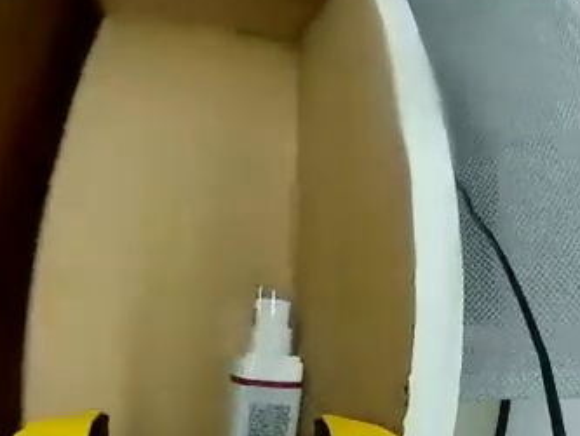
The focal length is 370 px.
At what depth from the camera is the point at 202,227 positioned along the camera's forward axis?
171 mm

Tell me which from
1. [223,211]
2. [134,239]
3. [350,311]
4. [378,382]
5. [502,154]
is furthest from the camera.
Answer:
[502,154]

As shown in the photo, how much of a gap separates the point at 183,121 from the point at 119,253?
7.7 centimetres

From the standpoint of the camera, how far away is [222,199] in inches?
7.04

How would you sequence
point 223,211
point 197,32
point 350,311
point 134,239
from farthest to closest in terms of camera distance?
point 197,32
point 223,211
point 134,239
point 350,311

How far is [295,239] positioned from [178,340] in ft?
0.25

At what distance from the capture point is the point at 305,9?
194 millimetres

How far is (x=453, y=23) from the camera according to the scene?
306mm

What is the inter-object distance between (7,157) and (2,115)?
0.02 metres

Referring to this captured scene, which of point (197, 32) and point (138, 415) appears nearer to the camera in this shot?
point (138, 415)

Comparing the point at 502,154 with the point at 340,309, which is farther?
the point at 502,154

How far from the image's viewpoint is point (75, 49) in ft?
0.55

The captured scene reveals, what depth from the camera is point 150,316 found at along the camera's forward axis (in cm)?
15.0

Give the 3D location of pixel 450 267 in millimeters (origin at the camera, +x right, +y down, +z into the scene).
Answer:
(108, 30, 226)

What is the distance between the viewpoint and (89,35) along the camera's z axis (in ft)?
0.57

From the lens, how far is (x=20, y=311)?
127mm

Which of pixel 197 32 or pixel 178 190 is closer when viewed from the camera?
pixel 178 190

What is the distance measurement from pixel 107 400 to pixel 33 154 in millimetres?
122

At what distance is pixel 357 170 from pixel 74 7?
175 mm

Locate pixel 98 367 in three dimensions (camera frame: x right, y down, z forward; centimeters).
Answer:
(-8.2, 6.5, 13.5)

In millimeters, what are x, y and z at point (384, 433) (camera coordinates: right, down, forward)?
(31, 62, 94)

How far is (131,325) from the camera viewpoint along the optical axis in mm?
146

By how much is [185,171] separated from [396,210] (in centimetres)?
10.6
